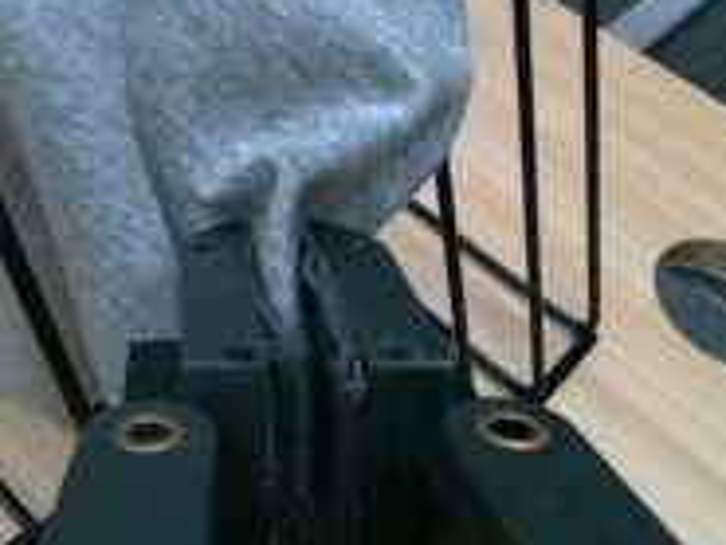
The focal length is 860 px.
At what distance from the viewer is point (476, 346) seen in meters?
0.264

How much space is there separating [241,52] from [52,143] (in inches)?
1.16

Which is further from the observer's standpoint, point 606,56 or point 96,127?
point 606,56

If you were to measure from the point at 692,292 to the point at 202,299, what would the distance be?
25.4 cm

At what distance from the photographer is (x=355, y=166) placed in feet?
0.381

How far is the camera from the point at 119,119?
0.114 meters

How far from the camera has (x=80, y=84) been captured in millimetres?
111

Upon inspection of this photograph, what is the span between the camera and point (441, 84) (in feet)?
0.424

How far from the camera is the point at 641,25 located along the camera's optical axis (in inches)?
55.49

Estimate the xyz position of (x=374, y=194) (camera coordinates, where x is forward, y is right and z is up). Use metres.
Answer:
(0.125, 0.001, 0.011)

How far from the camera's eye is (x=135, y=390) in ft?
0.284

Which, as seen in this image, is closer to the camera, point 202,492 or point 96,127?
point 202,492

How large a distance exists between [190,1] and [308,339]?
0.046 m

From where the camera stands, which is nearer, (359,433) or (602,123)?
(359,433)

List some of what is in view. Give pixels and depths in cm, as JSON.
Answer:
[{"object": "cloth", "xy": [158, 17], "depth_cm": 10.9}]

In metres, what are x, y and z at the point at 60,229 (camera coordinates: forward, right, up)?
(0.124, -0.046, 0.006)

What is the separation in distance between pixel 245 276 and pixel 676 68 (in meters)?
1.456

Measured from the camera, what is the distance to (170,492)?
61 millimetres
